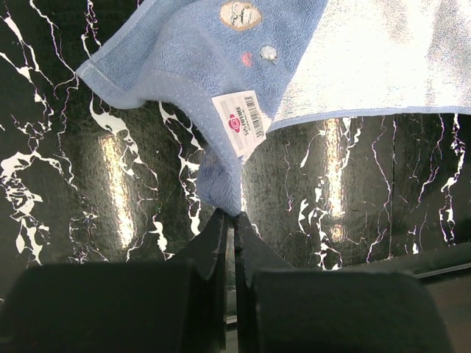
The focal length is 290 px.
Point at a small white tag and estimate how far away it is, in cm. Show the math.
Position in the image: (238, 109)
Endpoints: (232, 94), (255, 147)
Size in pixels = √((255 - 232)² + (147 - 94)²) = 58 px
Actual size ≈ 3.2 cm
Distance = focal length × actual size / size in pixels = 290 × 3.2 / 58 = 16.0 cm
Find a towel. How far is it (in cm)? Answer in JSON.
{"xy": [316, 59], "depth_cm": 24.8}
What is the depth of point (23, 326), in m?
0.030
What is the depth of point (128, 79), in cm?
21.6
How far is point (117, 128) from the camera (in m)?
0.238
